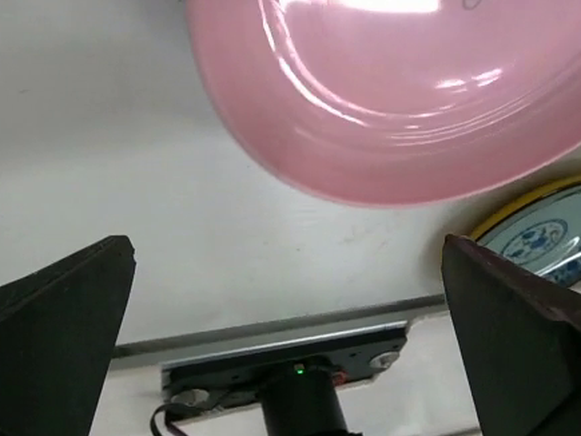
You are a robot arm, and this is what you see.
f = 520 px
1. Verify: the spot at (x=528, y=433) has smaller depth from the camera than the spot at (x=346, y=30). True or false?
true
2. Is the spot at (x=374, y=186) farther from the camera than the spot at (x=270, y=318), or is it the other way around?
Of the spot at (x=374, y=186) and the spot at (x=270, y=318), the more remote from the camera is the spot at (x=270, y=318).
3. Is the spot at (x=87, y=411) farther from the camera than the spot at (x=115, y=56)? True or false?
false
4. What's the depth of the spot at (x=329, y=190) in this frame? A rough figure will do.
Judging by eye, the spot at (x=329, y=190) is 8 inches from the camera.
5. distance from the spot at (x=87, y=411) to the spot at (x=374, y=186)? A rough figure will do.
Taking depth into account, the spot at (x=87, y=411) and the spot at (x=374, y=186) are 5 inches apart.
